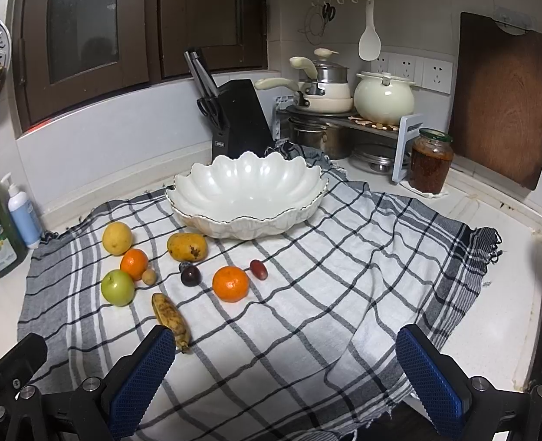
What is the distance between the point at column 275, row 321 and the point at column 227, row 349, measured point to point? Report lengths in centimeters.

approx. 6.5 centimeters

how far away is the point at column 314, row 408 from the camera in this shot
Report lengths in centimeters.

approx. 20.5 centimeters

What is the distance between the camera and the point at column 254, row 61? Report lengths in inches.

approx. 30.6 inches

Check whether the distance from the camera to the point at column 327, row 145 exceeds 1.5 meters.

no

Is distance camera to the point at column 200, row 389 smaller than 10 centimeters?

no

